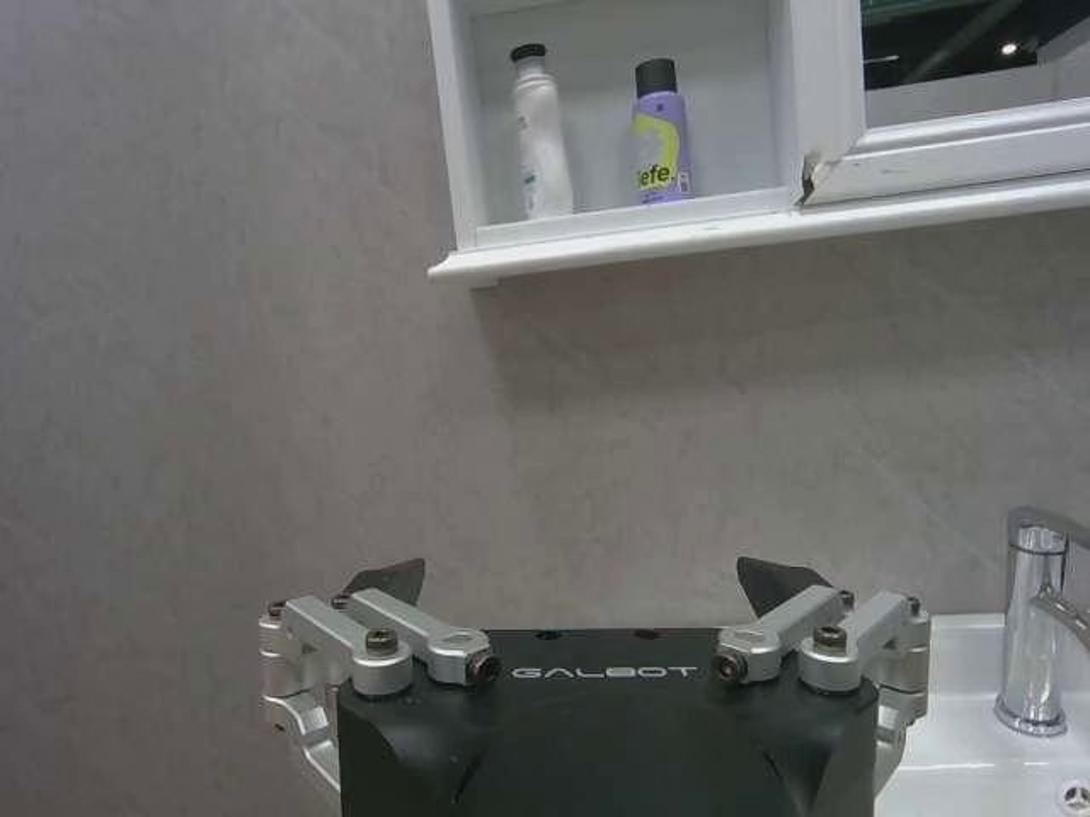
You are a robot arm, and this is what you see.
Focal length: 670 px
The length of the white bottle at (547, 179) is what?
Approx. 14 centimeters
the white bottle at (547, 179), width
Approx. 4 centimeters
Determine the distance from the black cap at (656, 75) to the white bottle at (547, 179).
Approx. 12 centimeters
